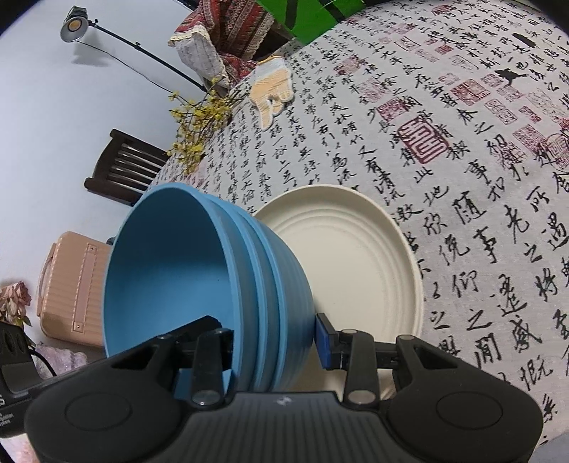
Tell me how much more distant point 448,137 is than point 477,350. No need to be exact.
around 6 cm

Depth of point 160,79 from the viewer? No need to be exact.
around 138 cm

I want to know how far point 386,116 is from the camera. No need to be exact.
around 26 cm

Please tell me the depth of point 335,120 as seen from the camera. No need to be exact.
around 31 cm

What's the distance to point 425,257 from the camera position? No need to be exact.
around 20 cm

